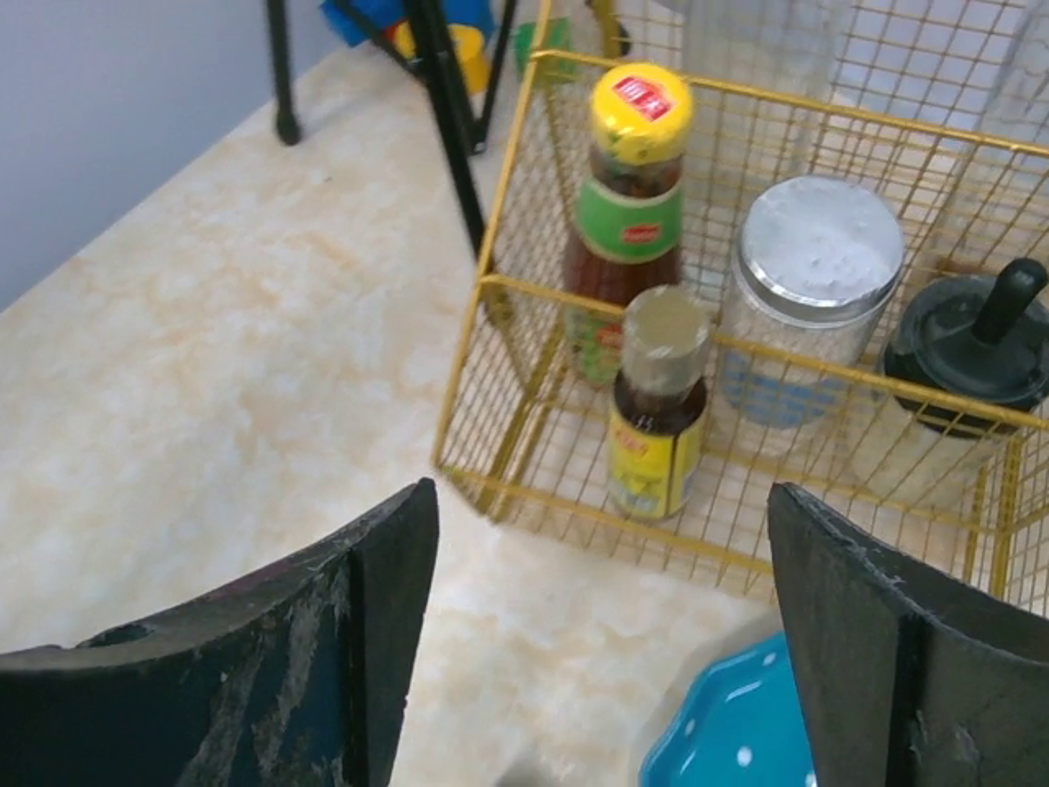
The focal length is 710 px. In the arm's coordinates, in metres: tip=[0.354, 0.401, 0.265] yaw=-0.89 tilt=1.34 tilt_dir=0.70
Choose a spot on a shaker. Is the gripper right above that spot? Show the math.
Shaker: at (976, 345)
Going straight down, the gripper lands at: (631, 652)
Offset right in the image ≈ 0.133 m
Offset up in the image ≈ 0.089 m
Image right, in the arm's axes = (cos(yaw), sin(yaw)) = (cos(-0.89), sin(-0.89)) = (0.629, -0.777)
Image up, in the arm's axes = (-sin(yaw), cos(yaw)) = (0.777, 0.629)
Move = offset right · image right + offset up · image up = 0.133 · (0.629, -0.777) + 0.089 · (0.777, 0.629) = (0.153, -0.047) m
New position = tip + move = (0.354, 0.401) + (0.153, -0.047) = (0.507, 0.354) m
Distance to move = √(0.153² + (-0.047)²) = 0.160 m
Lined up (within 0.02 m)? 0.160 ≥ 0.02, so no
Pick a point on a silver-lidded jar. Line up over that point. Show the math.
Silver-lidded jar: at (821, 245)
Going straight down, the gripper lands at: (631, 652)
Offset right in the image ≈ 0.071 m
Offset up in the image ≈ 0.110 m
Image right, in the arm's axes = (cos(yaw), sin(yaw)) = (cos(-0.89), sin(-0.89)) = (0.629, -0.777)
Image up, in the arm's axes = (-sin(yaw), cos(yaw)) = (0.777, 0.629)
Move = offset right · image right + offset up · image up = 0.071 · (0.629, -0.777) + 0.110 · (0.777, 0.629) = (0.130, 0.014) m
New position = tip + move = (0.354, 0.401) + (0.130, 0.014) = (0.484, 0.415) m
Distance to move = √(0.130² + 0.014²) = 0.131 m
Already lined up (within 0.02 m)? 0.131 ≥ 0.02, so no
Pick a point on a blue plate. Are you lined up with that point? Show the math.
Blue plate: at (735, 741)
Going straight down, the gripper lands at: (631, 652)
Offset right in the image ≈ 0.051 m
Offset up in the image ≈ -0.042 m
Image right, in the arm's axes = (cos(yaw), sin(yaw)) = (cos(-0.89), sin(-0.89)) = (0.629, -0.777)
Image up, in the arm's axes = (-sin(yaw), cos(yaw)) = (0.777, 0.629)
Move = offset right · image right + offset up · image up = 0.051 · (0.629, -0.777) + (-0.042) · (0.777, 0.629) = (-0.001, -0.066) m
New position = tip + move = (0.354, 0.401) + (-0.001, -0.066) = (0.353, 0.335) m
Distance to move = √((-0.001)² + (-0.066)²) = 0.066 m
Lined up (within 0.02 m)? 0.066 ≥ 0.02, so no
